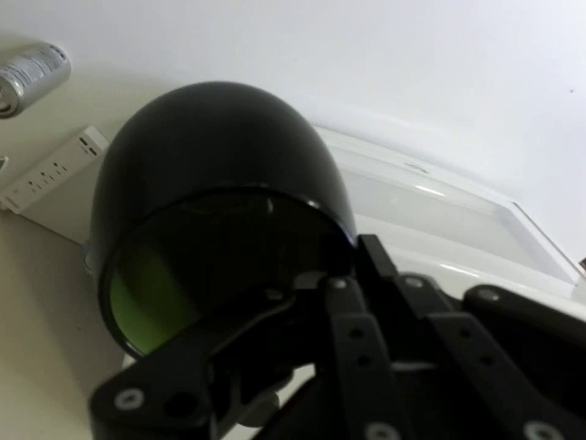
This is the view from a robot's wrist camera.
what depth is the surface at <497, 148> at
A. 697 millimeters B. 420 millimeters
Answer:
A. 697 millimeters
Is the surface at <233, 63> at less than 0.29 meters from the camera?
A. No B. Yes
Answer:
A. No
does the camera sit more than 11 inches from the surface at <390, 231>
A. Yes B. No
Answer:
A. Yes
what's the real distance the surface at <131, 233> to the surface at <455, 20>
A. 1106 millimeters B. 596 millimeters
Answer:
B. 596 millimeters
